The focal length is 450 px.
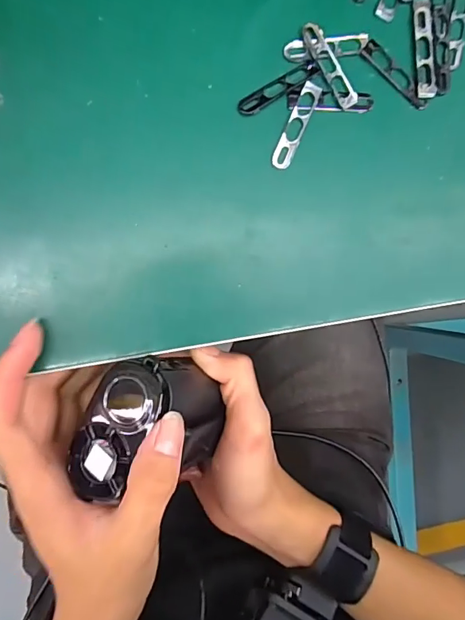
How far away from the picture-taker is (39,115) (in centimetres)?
21.2

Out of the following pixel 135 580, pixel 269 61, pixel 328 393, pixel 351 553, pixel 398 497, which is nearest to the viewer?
pixel 135 580

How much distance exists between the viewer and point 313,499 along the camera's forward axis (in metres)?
0.274

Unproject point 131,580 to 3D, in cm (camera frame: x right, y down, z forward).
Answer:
(-4.3, 11.7, 19.5)

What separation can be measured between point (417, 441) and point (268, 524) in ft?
3.045

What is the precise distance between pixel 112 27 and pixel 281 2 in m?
0.083

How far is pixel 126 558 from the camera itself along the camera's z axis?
189 mm

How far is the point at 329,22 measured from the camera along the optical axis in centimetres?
22.6

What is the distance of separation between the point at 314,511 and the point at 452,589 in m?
0.105

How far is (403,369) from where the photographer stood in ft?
2.999

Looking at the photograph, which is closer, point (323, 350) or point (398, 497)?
point (323, 350)

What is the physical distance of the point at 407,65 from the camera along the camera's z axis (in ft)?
0.757

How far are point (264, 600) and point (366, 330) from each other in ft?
0.814

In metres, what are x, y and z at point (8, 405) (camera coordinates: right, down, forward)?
(-0.096, 0.041, 0.195)

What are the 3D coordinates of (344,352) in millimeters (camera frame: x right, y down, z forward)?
(103, 39, 415)

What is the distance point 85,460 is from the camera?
0.699 feet

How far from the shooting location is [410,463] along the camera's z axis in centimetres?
91.0

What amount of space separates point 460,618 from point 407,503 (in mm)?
699

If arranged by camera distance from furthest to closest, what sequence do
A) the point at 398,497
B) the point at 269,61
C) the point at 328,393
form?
the point at 398,497 > the point at 328,393 > the point at 269,61

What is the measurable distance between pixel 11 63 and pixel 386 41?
0.599 feet

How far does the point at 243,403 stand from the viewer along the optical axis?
243 mm

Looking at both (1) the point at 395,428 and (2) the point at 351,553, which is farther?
(1) the point at 395,428

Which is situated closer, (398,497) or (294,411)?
(294,411)
